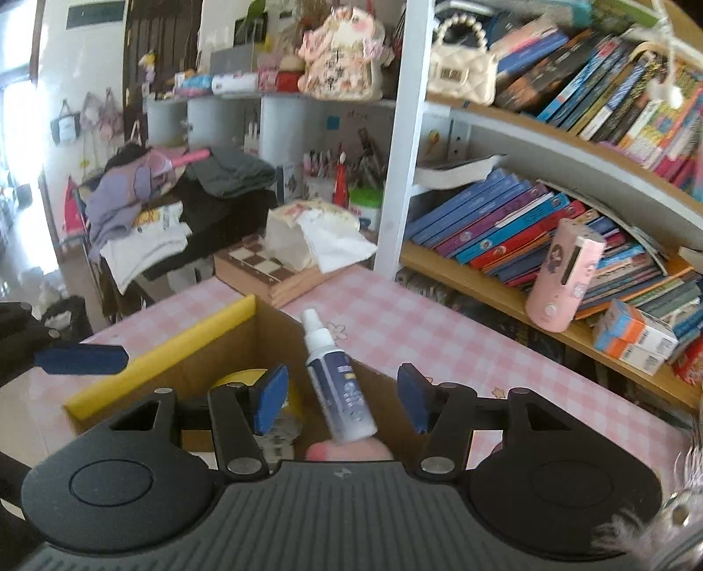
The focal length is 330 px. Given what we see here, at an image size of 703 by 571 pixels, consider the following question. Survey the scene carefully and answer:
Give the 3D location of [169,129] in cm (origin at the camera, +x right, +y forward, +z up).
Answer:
(-71.5, 111.0, 68.2)

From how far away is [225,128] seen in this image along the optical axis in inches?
40.01

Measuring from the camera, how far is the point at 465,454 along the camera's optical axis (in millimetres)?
61

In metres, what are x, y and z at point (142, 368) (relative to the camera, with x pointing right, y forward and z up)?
(-0.164, 0.231, -0.063)

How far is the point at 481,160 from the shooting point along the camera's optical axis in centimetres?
45.2

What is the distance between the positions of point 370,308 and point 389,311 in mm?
30

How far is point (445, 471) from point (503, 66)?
56.0 cm

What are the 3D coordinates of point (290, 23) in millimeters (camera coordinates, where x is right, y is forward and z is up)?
(-159, 764, 853)

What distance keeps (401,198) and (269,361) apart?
34.1cm

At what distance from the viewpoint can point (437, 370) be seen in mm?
417

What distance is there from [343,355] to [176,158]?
2.736 feet

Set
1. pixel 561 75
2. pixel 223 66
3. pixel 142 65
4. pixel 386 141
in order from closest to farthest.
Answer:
pixel 561 75 < pixel 386 141 < pixel 223 66 < pixel 142 65

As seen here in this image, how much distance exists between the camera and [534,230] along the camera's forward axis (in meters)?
0.474

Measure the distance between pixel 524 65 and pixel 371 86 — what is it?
0.262m

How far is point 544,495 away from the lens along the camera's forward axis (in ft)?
0.134

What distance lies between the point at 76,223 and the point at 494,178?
2.588 m

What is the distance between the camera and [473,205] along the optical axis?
0.532 metres

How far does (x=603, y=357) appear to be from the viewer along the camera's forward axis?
40.1cm

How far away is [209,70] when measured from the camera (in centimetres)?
106.1

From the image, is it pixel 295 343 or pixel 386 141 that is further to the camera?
pixel 386 141

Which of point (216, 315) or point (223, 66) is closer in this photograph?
point (216, 315)

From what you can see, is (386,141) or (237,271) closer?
(237,271)

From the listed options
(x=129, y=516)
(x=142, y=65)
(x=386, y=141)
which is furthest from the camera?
(x=142, y=65)
